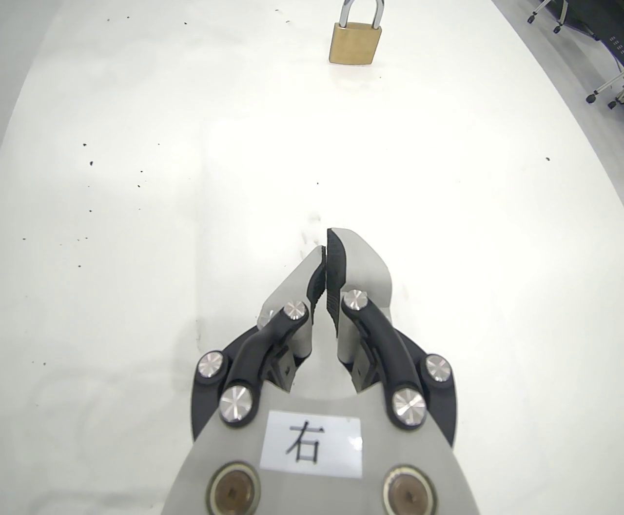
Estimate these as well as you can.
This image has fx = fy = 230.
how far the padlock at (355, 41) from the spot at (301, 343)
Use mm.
About 255 mm.
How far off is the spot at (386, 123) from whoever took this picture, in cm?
About 19.9 cm.
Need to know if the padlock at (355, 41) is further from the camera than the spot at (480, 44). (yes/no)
No.
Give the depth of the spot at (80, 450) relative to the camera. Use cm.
About 10.6 cm.
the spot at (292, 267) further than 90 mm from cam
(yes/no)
Yes.
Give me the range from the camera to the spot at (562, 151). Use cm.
About 22.2 cm.
